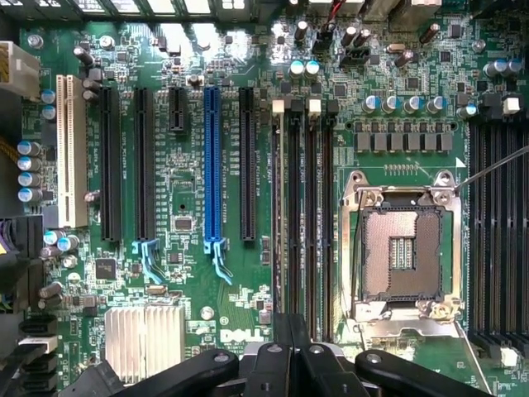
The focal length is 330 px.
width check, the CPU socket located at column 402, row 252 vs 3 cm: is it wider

Yep

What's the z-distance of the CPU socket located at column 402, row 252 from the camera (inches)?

8.0

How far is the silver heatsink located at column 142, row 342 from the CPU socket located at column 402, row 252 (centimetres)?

16.8

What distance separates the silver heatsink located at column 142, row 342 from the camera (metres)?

0.192

